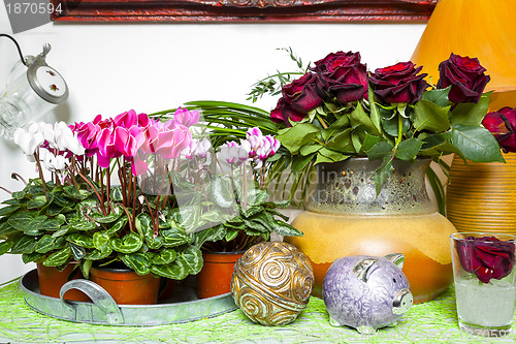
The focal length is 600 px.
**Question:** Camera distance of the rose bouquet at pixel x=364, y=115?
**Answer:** 80.8 cm

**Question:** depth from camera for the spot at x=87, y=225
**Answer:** 77.7 cm

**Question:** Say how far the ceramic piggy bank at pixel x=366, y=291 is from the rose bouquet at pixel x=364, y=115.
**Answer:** 23.7 cm

